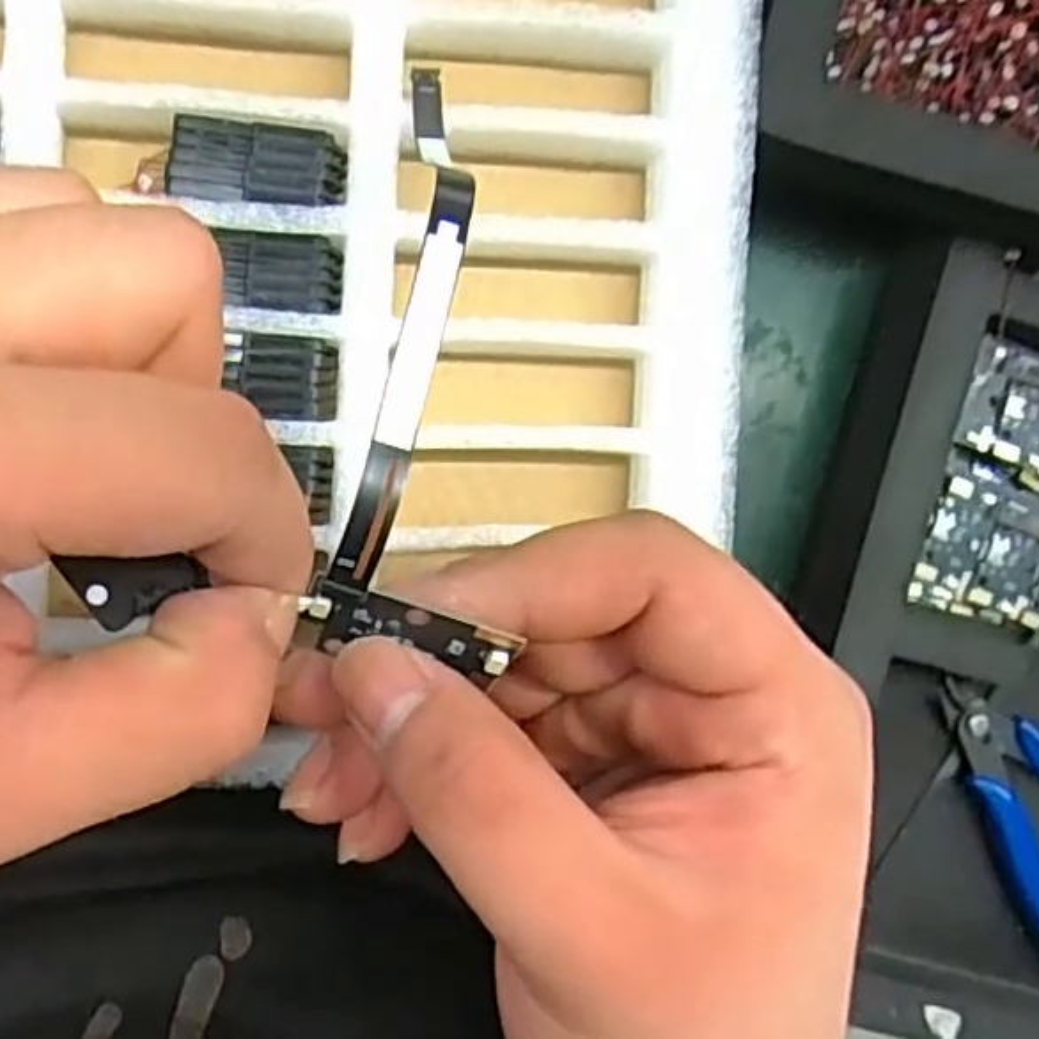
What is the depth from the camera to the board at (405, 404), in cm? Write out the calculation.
Opposite edges: (412, 71), (476, 685)
Real size across the line of sight ≈ 9.8 cm
Apparent size = √((476 - 412)² + (685 - 71)²) = 617 px
Focal length ≈ 1040 px
Distance = focal length · real size / apparent size = 1040 · 9.8 / 617 = 16.5 cm
